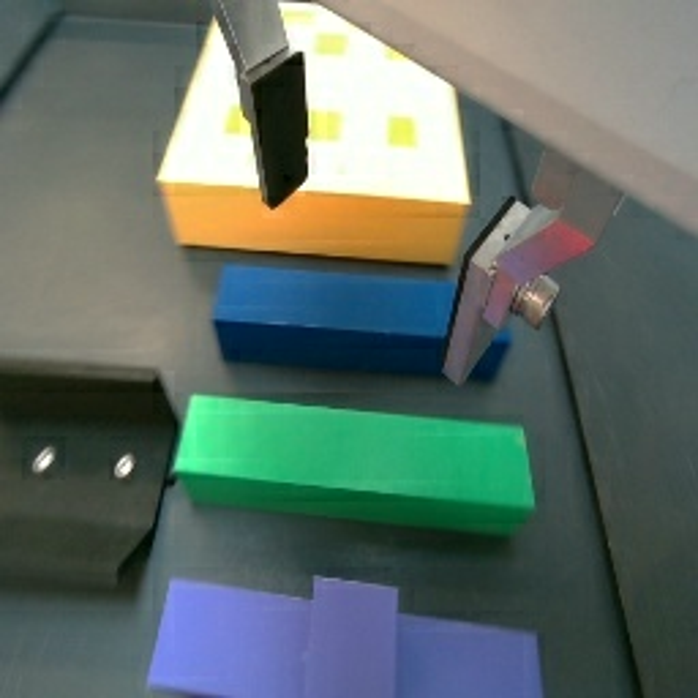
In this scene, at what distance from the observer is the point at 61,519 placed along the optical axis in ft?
0.816

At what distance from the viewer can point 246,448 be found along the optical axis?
0.790ft

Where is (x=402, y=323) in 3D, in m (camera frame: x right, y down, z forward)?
(0.041, -0.013, 0.284)

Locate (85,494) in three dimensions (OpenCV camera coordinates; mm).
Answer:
(-155, 67, 257)

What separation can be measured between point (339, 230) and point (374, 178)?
0.040m

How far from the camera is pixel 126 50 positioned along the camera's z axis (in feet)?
1.622

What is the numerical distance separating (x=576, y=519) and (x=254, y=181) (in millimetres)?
280

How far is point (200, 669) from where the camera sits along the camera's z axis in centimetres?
16.5

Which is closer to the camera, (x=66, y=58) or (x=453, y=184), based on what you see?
(x=453, y=184)

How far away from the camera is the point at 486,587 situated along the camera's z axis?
0.247 meters

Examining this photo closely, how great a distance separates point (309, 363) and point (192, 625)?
15.9 centimetres

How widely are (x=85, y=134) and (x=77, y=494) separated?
0.296m

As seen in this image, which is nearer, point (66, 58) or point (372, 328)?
point (372, 328)

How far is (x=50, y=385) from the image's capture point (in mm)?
252

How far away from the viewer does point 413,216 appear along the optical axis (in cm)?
32.4

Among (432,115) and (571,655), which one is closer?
(571,655)

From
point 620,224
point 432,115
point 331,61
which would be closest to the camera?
point 620,224

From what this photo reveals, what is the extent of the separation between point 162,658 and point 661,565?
25.4cm

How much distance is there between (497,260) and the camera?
0.104 metres

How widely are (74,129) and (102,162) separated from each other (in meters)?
0.055

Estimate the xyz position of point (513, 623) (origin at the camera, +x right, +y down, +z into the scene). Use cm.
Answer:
(9.8, 11.7, 23.9)

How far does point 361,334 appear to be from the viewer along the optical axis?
0.282 metres

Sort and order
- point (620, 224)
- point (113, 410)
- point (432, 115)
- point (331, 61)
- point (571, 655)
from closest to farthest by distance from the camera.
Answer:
point (571, 655) → point (113, 410) → point (620, 224) → point (432, 115) → point (331, 61)
